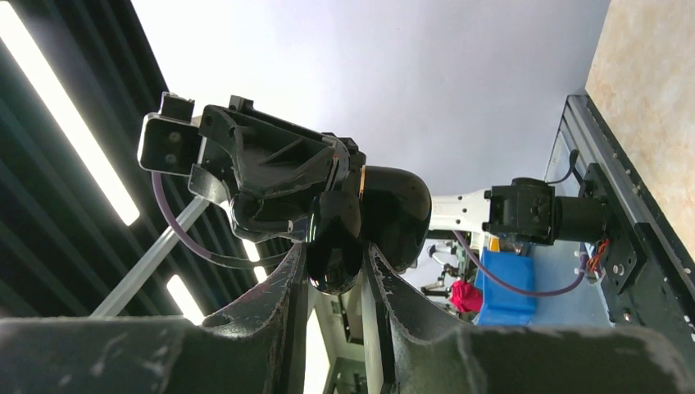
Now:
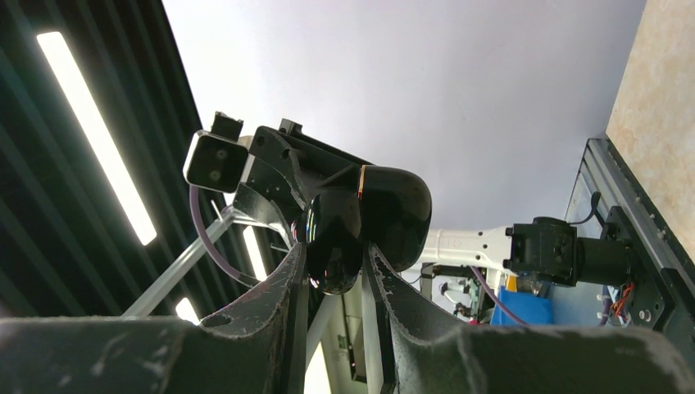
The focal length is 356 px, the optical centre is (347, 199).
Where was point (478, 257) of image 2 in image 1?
[458, 221]
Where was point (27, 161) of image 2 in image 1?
out of view
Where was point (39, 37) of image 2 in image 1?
out of view
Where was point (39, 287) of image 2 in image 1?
[21, 273]
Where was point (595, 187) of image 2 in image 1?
[574, 145]
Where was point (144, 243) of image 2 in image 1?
[126, 222]
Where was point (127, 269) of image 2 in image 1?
[112, 249]
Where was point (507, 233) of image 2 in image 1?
[486, 196]
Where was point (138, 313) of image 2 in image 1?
[125, 293]
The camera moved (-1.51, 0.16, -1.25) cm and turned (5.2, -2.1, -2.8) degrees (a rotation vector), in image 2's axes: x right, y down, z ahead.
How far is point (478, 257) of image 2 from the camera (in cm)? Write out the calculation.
Same point in image 1: (458, 221)
Lens distortion: small
With the camera's turn undone = (458, 221) rotated by (-5.2, 2.1, 2.8) degrees = (472, 260)
Parallax in x = 472 − 478 = -6 px, too small to triangulate
Estimated depth ≈ 52.6 cm
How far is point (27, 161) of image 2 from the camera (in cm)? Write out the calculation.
Same point in image 1: out of view, so can't triangulate
Estimated depth ≈ 158.8 cm
